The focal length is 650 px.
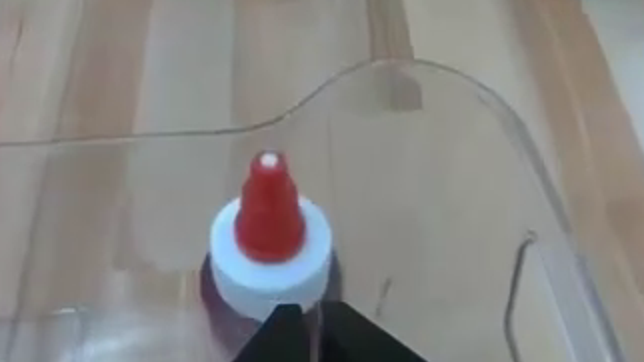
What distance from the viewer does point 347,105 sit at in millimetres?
302

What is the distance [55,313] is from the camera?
232mm

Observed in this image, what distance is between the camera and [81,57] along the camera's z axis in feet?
1.034

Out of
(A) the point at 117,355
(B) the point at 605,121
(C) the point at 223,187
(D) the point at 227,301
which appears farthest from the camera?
(B) the point at 605,121

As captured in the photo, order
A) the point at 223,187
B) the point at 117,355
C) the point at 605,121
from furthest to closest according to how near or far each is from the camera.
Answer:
the point at 605,121 > the point at 223,187 > the point at 117,355

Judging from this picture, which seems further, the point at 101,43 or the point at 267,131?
the point at 101,43

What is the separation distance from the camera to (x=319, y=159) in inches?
11.12

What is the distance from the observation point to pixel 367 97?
0.306 metres

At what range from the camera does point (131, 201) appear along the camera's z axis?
26.5 cm

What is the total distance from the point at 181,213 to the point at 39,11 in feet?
0.512

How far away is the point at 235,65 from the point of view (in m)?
0.315

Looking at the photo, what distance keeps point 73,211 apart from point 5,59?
105mm

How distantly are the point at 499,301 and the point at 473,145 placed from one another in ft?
0.247

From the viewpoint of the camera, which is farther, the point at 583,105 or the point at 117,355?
the point at 583,105

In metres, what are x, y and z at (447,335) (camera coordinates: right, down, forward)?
(0.044, 0.056, 0.236)

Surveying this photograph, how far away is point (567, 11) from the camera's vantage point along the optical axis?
0.348 meters

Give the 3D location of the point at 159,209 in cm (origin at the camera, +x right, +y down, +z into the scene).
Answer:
(-6.8, 1.2, 26.3)

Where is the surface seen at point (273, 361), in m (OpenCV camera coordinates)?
(-0.006, 0.023, 0.080)

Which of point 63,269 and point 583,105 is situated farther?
point 583,105

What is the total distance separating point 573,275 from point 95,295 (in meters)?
0.182

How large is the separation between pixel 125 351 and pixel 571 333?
16.1cm

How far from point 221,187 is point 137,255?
46 millimetres

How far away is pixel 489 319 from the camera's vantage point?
0.791 ft
